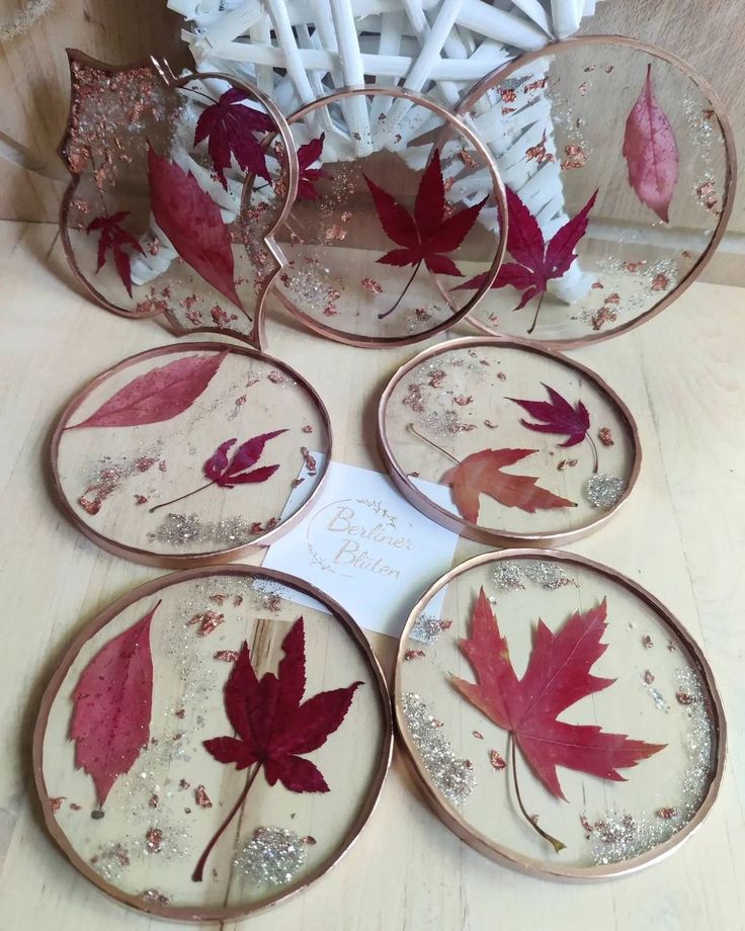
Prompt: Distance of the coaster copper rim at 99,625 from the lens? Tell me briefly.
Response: 12.1 inches or so.

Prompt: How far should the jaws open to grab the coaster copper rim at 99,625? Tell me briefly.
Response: Something like 3.9 inches.

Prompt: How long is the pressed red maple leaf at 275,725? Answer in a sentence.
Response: That's around 2.9 inches.

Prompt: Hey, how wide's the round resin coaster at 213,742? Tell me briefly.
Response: 3.8 inches or so.

